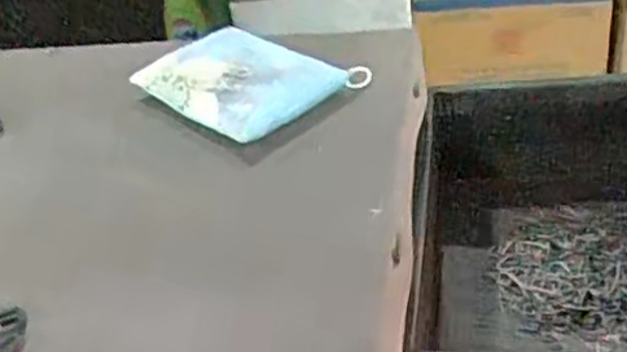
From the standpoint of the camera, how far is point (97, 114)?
724 mm

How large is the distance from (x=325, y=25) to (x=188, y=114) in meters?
1.228

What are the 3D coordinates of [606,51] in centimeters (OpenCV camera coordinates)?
(77.9, -33.2, 207.0)

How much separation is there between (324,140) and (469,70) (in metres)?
1.368

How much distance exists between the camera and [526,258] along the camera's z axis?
741 millimetres

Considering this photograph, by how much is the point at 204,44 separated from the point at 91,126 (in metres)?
0.131

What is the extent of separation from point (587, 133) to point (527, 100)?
0.222 ft

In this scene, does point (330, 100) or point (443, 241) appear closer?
point (330, 100)

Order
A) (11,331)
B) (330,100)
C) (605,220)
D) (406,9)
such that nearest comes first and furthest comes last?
(11,331) < (330,100) < (605,220) < (406,9)

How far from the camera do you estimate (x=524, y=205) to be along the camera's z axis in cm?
78.7

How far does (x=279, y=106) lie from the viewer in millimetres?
649

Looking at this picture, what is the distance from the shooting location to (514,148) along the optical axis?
2.572 feet

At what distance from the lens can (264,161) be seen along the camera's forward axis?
683mm

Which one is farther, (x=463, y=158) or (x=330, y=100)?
(x=463, y=158)

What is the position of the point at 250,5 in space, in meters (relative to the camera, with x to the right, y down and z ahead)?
(-0.143, -0.389, 1.812)

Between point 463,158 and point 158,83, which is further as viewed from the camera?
point 463,158

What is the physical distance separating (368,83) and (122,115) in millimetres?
223

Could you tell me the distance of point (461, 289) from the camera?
28.28 inches

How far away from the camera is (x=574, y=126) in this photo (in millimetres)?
763

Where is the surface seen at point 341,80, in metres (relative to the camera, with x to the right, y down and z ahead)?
(0.025, -0.084, 0.697)

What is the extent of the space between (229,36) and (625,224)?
0.425 m

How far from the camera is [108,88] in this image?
0.735 metres

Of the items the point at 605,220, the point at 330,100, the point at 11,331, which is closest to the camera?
the point at 11,331
